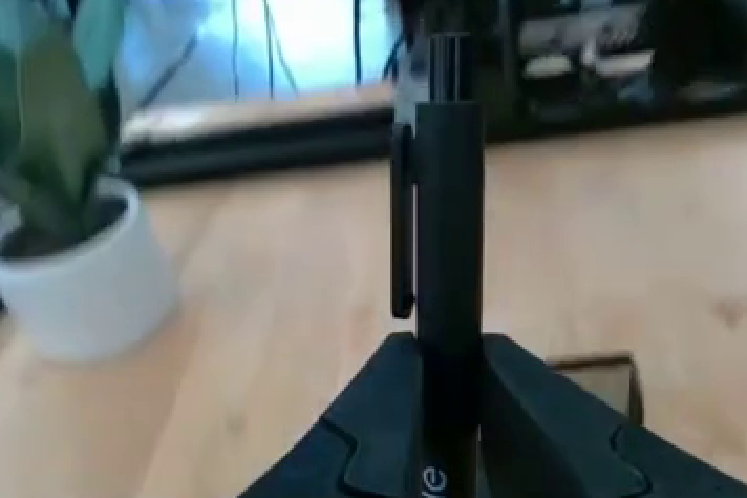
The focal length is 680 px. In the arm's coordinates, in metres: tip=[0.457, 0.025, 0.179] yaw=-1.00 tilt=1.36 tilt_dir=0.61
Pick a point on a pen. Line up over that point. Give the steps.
Pen: pixel (437, 307)
Going straight down, the gripper lands at: (445, 356)
Offset right in the image ≈ 0.000 m
Offset up in the image ≈ -0.004 m
Image right, in the arm's axes = (cos(yaw), sin(yaw)) = (cos(-1.00), sin(-1.00)) = (0.540, -0.841)
Image up, in the arm's axes = (-sin(yaw), cos(yaw)) = (0.841, 0.540)
Move = offset right * image right + offset up * image up = 0.000 * (0.540, -0.841) + (-0.004) * (0.841, 0.540) = (-0.003, -0.002) m
New position = tip + move = (0.457, 0.025) + (-0.003, -0.002) = (0.454, 0.023) m
Length of the move = sqrt((-0.003)^2 + (-0.002)^2) = 0.004 m
Lined up before the move (within 0.02 m)? 0.004 < 0.02, so yes
